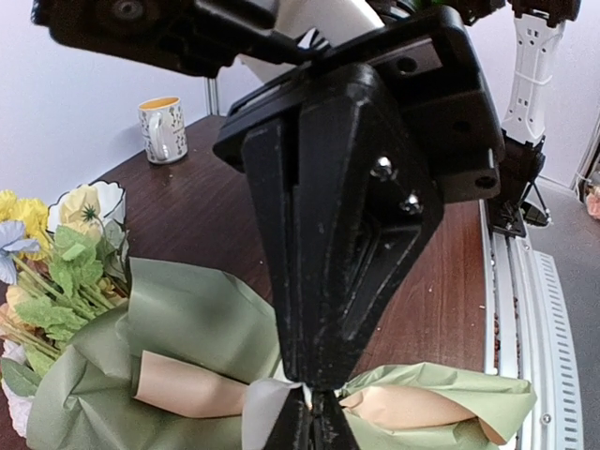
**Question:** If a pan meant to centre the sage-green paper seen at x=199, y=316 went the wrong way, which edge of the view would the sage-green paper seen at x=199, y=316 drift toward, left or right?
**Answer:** Left

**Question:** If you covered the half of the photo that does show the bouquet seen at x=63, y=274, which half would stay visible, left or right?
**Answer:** Right

